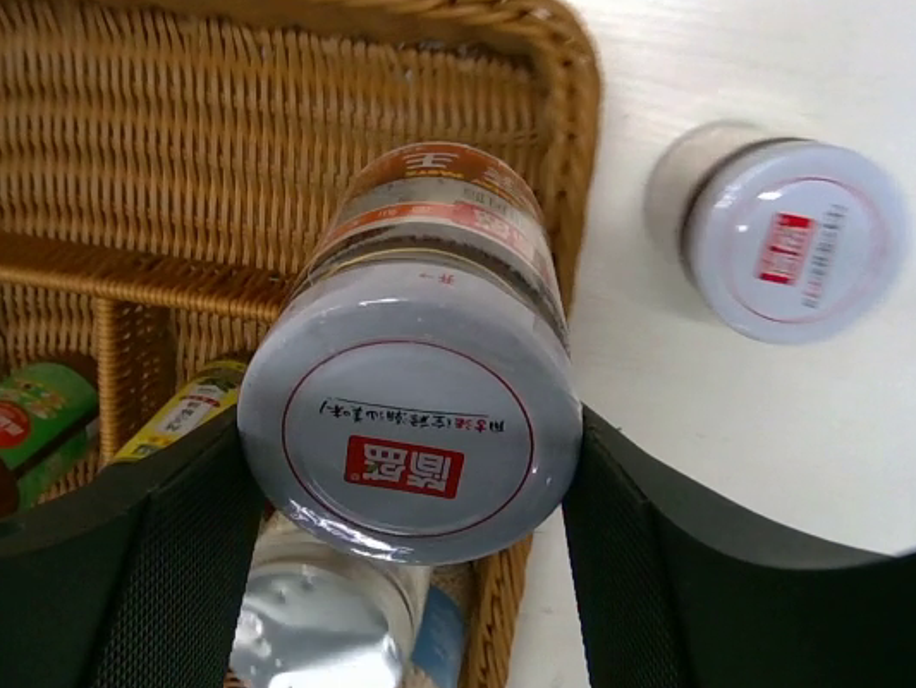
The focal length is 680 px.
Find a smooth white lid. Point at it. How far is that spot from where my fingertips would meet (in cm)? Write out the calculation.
Where the fingertips would meet: at (415, 407), depth ≈ 14.9 cm
Smooth white lid: at (796, 234), depth ≈ 19.8 cm
Forward = object depth − fingertip depth = 19.8 − 14.9 = 4.9 cm
Right of the fingertips ≈ 11.1 cm
Down from the fingertips ≈ -4.5 cm
Distance = √(forward² + right² + down²) = √(4.9² + 11.1² + (-4.5)²) = 12.9 cm
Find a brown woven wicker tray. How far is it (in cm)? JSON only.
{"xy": [140, 114], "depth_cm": 29.8}
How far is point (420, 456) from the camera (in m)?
0.118
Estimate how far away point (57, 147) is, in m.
0.310
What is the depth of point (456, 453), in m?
0.117
